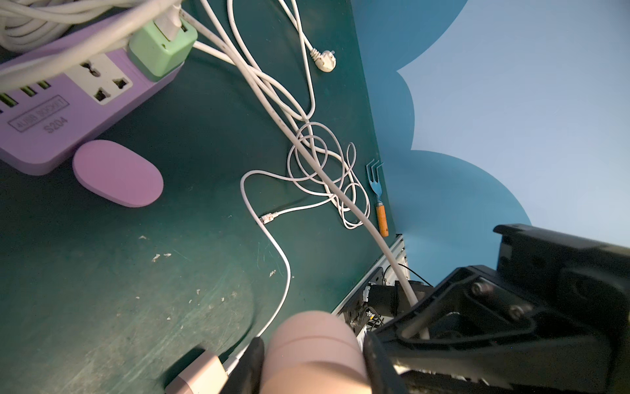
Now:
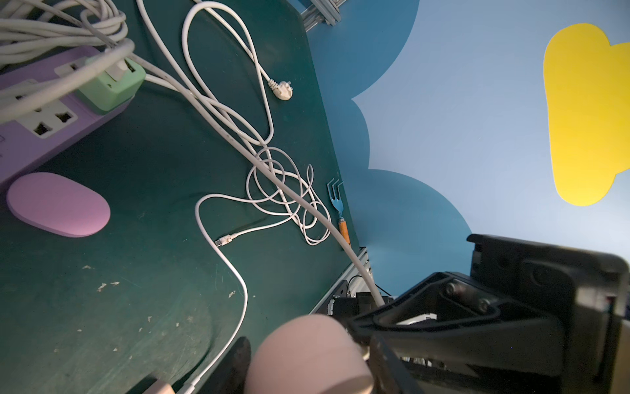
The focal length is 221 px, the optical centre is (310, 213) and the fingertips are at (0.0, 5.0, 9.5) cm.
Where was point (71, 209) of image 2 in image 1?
[129, 179]
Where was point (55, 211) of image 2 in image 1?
[115, 180]
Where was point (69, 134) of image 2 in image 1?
[125, 100]
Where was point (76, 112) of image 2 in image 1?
[131, 78]
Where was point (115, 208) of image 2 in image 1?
[167, 180]
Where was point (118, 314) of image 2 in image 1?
[171, 284]
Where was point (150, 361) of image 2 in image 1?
[198, 332]
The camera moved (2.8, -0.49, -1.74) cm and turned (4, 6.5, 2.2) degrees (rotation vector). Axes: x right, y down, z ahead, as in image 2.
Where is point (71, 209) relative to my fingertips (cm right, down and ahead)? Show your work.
Same point in image 1: (129, 179)
Lens distortion: small
With the camera's turn undone = (129, 179) rotated by (-4, -6.5, -2.2) degrees = (83, 200)
Disparity in x = 83 − 71 = 12 px
Pixels from centre = 83 − 310 = -227 px
Depth = (focal length × move right − pixels from centre × move ahead) / disparity = (221 × 2.8 − (-227) × (-1.74)) / 12 = (618.8 − 394.98) / 12 = 223.82 / 12 = 18.7 cm
Right of the camera = (x − centre x) × depth / focal length = (71 − 310) × 18.7 / 221 = -20.2 cm
Down from the camera = (y − centre y) × depth / focal length = (209 − 213) × 18.7 / 221 = -0.3 cm
Offset = (right, down, depth) − fingertips = (-20.2, -0.3, 18.7) − (0.0, 5.0, 9.5) = (-20.2, -5.3, 9.2) cm
If I closed now, would that point be between the fingertips? no
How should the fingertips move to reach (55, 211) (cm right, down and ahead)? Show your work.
Same point in image 1: (115, 180)
Lens distortion: small
With the camera's turn undone = (115, 180) rotated by (-4, -6.5, -2.2) degrees = (66, 202)
Disparity in x = 66 − 55 = 11 px
Pixels from centre = 66 − 310 = -244 px
Depth = (focal length × move right − pixels from centre × move ahead) / disparity = (221 × 2.8 − (-244) × (-1.74)) / 11 = (618.8 − 424.56) / 11 = 194.24 / 11 = 17.7 cm
Right of the camera ≈ -20.5 cm
Down from the camera ≈ -0.3 cm
Offset = (right, down, depth) − fingertips = (-20.5, -0.3, 17.7) − (0.0, 5.0, 9.5) = (-20.5, -5.3, 8.2) cm
If I closed now, would that point be between the fingertips? no
